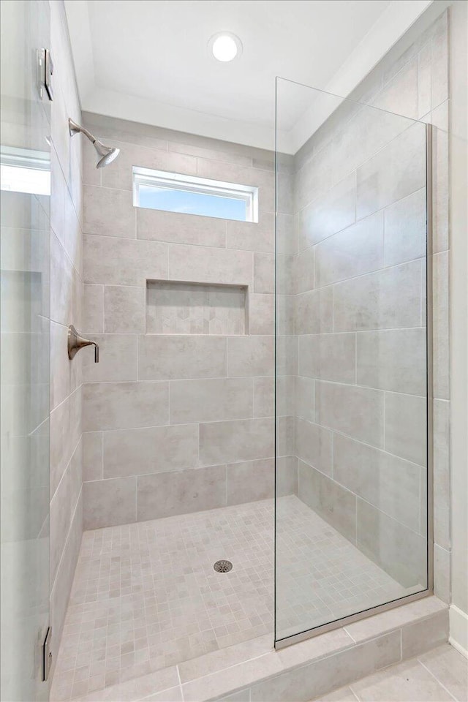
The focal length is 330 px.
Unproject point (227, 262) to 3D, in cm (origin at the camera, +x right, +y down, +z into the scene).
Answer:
(-5, -59, 222)

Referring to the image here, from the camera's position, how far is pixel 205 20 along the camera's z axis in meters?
1.49

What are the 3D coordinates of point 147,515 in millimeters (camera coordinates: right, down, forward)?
(-537, 1017, 2041)

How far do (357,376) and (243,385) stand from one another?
41.4 inches

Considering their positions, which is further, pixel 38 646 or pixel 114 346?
pixel 114 346

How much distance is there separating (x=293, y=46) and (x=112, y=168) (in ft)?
3.83

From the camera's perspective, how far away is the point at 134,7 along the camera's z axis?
4.69ft

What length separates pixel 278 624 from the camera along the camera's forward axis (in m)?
1.07

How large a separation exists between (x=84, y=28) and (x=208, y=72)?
0.61 meters

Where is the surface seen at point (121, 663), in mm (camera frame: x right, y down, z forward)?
(-369, 1022, 1077)

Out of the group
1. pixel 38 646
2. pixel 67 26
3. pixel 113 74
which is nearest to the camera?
pixel 38 646

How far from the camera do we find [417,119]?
4.56 feet

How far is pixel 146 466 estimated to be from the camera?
6.74ft

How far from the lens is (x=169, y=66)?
1.74 m

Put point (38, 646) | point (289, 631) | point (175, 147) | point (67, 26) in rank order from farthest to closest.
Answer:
point (175, 147) > point (67, 26) > point (289, 631) > point (38, 646)

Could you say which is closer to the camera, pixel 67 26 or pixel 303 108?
pixel 303 108

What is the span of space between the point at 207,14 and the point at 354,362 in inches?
65.5

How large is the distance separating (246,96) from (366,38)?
685 millimetres

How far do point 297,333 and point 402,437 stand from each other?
65 cm

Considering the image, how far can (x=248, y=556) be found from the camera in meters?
1.67

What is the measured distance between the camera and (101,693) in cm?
95

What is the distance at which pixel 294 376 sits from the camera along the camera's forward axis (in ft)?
3.84

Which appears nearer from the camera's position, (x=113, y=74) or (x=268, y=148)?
(x=113, y=74)
